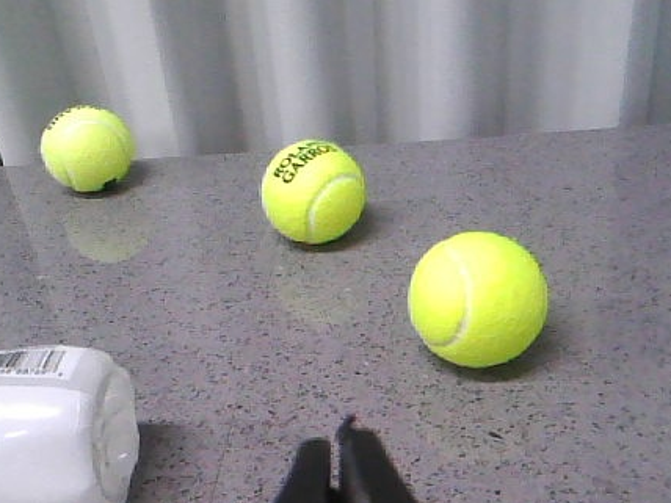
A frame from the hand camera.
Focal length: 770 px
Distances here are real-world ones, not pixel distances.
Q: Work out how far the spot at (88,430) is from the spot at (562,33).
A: 0.508 meters
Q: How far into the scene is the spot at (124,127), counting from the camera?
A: 0.612 meters
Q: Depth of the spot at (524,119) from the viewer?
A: 0.680 meters
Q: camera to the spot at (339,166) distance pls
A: 0.487 meters
